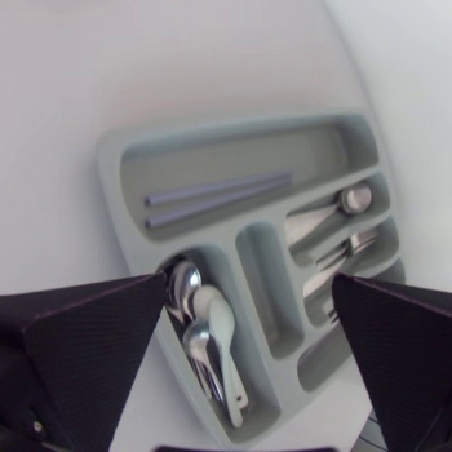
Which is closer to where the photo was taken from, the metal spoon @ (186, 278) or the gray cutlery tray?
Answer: the metal spoon
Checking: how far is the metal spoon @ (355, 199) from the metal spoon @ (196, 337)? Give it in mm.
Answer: about 281 mm
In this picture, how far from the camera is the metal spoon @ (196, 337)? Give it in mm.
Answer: about 202 mm
